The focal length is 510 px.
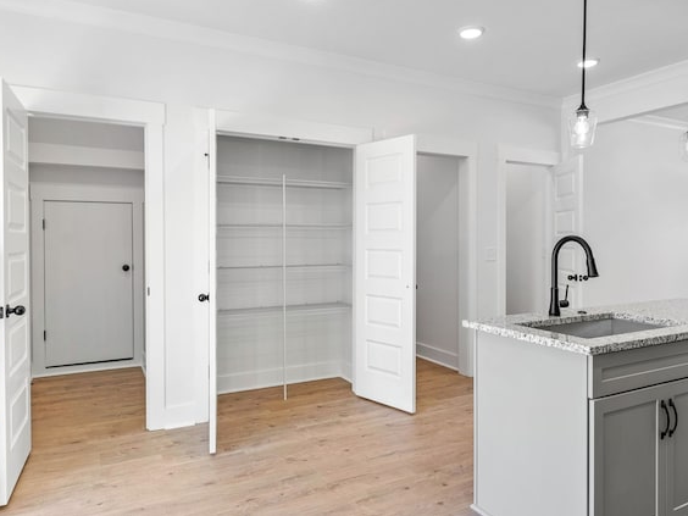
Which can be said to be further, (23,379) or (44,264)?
(44,264)

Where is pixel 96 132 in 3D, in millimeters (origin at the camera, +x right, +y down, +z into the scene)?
(-2272, -1157, 4723)

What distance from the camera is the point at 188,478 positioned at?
276 cm

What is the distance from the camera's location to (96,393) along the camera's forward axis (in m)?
4.29

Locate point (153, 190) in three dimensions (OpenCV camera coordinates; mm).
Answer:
(-1301, -458, 3493)

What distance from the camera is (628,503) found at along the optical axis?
1.91 m

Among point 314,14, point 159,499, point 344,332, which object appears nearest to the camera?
point 159,499

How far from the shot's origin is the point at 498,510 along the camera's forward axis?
7.20ft

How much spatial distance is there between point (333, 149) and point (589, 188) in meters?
2.98

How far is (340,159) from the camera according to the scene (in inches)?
183

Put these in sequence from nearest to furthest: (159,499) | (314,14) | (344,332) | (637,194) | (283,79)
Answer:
(159,499) < (314,14) < (283,79) < (344,332) < (637,194)

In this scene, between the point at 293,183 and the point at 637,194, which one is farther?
the point at 637,194

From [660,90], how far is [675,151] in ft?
7.78

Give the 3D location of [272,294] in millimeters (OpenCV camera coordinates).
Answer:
(-627, 322, 4486)

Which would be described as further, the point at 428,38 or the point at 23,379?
the point at 428,38

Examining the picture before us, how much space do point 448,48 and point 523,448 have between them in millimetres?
3028

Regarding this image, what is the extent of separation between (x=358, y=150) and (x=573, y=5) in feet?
5.91

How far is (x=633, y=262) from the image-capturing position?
585 cm

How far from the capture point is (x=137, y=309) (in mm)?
5241

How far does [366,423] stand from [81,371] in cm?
306

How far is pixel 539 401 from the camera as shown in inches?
78.2

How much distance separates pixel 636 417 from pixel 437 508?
101 cm

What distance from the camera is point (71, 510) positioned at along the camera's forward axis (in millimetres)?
2444
